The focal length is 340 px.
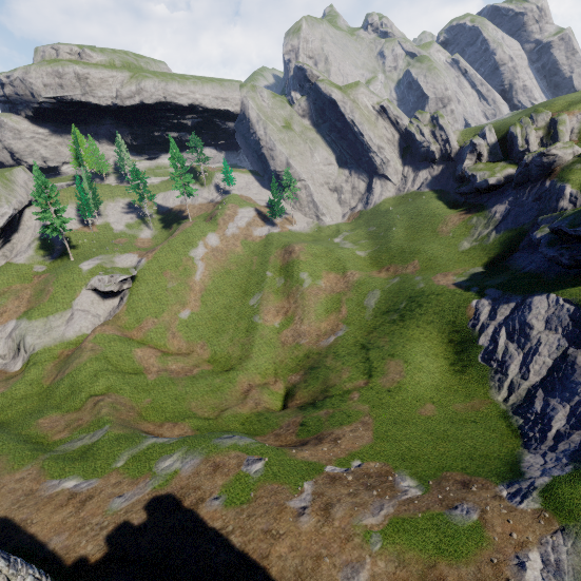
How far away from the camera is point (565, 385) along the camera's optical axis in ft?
88.8

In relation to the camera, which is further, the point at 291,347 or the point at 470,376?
the point at 291,347

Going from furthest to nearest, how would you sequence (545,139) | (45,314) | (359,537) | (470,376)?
(545,139), (45,314), (470,376), (359,537)

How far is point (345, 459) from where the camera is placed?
85.3 feet

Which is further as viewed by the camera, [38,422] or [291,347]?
[291,347]

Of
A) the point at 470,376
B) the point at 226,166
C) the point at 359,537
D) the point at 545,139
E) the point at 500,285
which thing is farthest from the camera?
the point at 226,166

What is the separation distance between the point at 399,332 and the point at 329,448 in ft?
64.4

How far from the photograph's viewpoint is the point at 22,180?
70.9 m

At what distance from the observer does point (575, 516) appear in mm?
17272

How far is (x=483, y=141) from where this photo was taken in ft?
202

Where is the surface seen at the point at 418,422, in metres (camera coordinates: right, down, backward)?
(11.27, 11.61, -29.89)

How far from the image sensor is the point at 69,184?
79147 mm

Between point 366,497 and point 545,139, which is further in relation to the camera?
point 545,139

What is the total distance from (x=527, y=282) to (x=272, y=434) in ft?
103

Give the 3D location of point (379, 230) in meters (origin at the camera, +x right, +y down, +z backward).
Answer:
(17.97, -12.17, -68.04)

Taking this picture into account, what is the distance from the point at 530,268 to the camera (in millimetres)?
38590

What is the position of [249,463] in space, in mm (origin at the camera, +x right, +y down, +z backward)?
(-2979, 12604, -24800)

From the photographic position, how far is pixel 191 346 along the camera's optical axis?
50284 millimetres

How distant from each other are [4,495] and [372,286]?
152 ft

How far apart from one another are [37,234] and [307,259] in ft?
172

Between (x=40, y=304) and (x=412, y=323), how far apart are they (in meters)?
54.7

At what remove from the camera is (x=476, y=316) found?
38.3 m

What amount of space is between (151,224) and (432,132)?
210 ft
